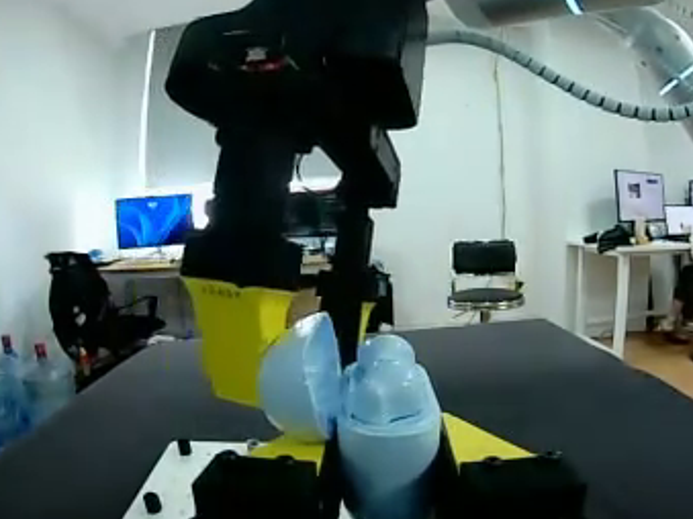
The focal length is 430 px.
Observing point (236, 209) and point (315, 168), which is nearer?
point (236, 209)

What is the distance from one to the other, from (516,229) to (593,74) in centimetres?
133.9

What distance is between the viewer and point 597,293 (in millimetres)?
2611

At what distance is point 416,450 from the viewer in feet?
0.29

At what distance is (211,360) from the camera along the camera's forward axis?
112mm

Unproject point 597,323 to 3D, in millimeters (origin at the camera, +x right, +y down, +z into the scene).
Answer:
(1753, 461, 2633)

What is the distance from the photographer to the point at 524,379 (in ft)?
1.46

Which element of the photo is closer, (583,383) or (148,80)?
(583,383)

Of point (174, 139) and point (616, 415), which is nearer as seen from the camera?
point (616, 415)

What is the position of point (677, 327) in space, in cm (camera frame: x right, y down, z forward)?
(237.0, 50.9, 240.9)

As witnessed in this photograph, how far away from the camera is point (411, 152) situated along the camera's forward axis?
9.319 feet

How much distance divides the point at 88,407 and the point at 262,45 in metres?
0.44

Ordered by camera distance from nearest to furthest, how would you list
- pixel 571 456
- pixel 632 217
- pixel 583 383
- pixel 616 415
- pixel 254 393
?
pixel 254 393
pixel 571 456
pixel 616 415
pixel 583 383
pixel 632 217

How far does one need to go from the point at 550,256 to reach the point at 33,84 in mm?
3538

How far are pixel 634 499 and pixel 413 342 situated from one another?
436mm

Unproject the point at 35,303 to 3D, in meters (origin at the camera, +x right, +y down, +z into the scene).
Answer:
(-1.839, 0.258, 2.046)

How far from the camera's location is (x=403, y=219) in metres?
2.87

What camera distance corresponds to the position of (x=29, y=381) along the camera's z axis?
143.4 centimetres

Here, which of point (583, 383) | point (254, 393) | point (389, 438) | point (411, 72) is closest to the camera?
point (389, 438)

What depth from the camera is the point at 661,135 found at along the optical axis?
270.8 centimetres

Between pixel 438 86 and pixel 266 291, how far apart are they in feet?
9.95

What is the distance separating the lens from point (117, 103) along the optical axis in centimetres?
291.7

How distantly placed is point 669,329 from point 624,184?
115.4 centimetres
